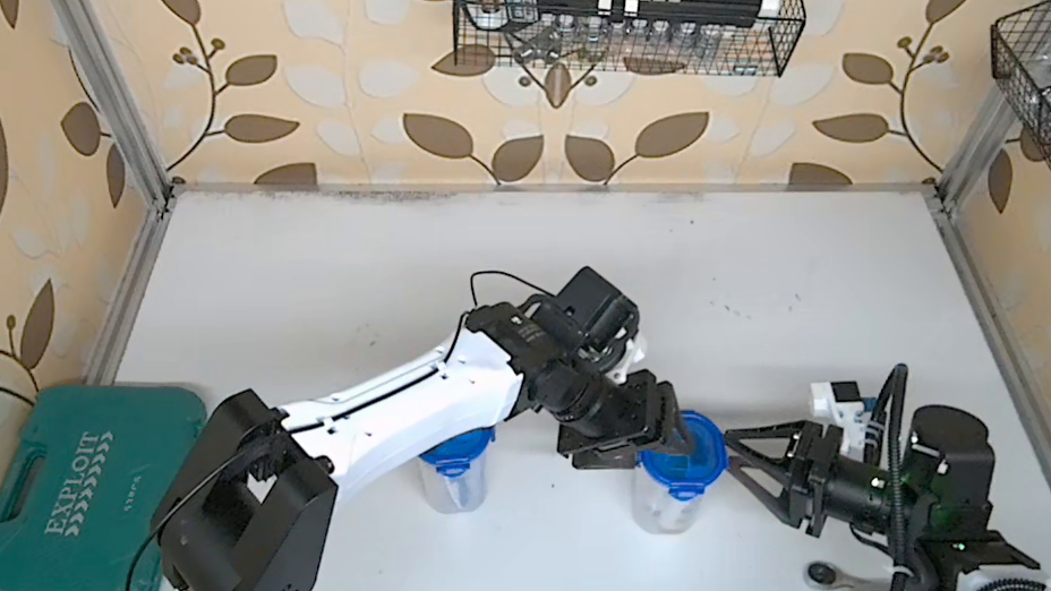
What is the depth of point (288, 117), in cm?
116.9
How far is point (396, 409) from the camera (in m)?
0.540
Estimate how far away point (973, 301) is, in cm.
111.9
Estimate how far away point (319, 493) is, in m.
0.461
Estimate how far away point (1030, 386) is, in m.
1.067
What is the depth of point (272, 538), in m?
0.467
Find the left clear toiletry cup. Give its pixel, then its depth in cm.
(452, 494), 87.6 cm
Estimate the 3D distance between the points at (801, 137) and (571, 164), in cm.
32.8
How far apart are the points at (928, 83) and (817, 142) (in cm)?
15.6
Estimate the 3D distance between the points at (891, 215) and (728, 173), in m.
0.236
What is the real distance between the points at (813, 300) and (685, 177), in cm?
26.5
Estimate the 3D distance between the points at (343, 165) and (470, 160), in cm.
18.8
